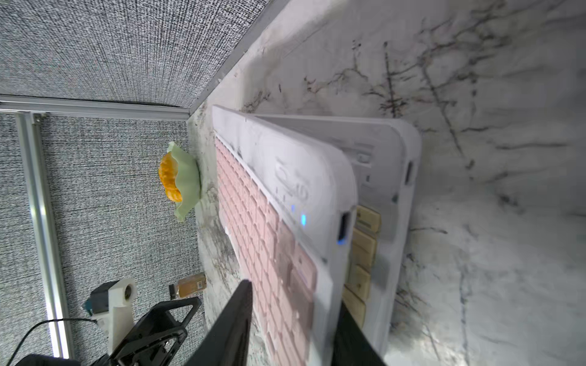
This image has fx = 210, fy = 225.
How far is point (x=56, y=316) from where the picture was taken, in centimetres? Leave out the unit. 59.2
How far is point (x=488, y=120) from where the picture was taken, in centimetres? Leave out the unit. 8.6
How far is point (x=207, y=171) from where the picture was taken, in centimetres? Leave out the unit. 51.8
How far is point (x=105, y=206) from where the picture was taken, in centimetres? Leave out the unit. 66.4
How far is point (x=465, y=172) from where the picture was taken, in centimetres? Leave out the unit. 9.4
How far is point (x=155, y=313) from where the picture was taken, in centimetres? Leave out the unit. 35.2
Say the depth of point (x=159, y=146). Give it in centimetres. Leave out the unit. 73.9
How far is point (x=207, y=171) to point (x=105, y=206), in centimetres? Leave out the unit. 42.6
